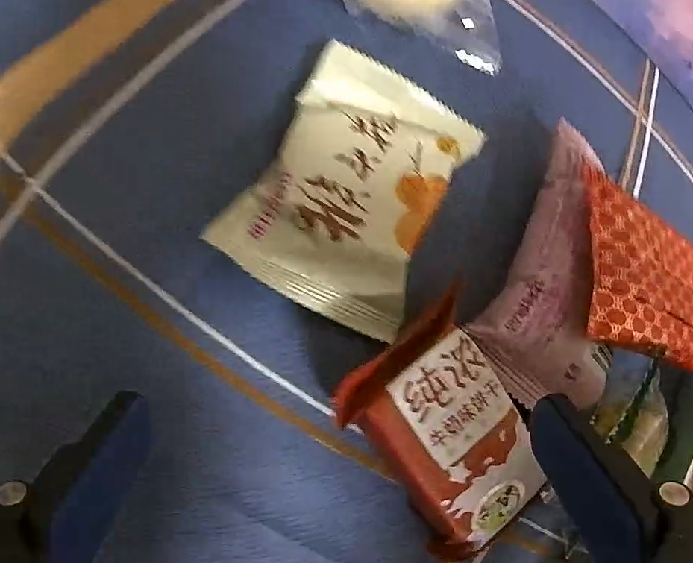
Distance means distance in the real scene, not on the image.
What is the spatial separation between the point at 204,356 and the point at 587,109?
0.211 meters

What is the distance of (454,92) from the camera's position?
175mm

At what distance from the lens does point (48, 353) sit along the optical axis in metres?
0.115

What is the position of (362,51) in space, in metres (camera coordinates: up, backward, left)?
(0.092, -0.167, -0.007)

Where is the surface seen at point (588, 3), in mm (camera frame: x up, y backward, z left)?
(180, -227, -159)

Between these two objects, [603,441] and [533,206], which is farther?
[533,206]

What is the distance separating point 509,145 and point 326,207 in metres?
0.096

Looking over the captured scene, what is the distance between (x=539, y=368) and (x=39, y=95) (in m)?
0.194

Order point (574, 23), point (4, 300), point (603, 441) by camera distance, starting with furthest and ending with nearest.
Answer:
point (574, 23) > point (4, 300) > point (603, 441)

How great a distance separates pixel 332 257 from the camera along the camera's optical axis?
0.423 ft

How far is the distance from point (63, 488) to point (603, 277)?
0.146m

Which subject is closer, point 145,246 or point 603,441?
point 603,441

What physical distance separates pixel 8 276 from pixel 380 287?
0.384 feet

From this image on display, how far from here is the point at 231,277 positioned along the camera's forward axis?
0.136 m

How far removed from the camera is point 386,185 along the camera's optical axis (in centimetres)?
13.6

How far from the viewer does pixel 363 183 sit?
134mm

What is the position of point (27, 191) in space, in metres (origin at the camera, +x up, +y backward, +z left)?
(0.029, -0.121, 0.104)

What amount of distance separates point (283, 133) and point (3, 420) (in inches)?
5.24

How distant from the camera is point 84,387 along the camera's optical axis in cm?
11.7

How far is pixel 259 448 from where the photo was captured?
12.9cm

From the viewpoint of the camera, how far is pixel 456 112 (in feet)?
0.566

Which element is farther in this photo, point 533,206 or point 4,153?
point 533,206

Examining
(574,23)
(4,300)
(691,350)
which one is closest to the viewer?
(4,300)
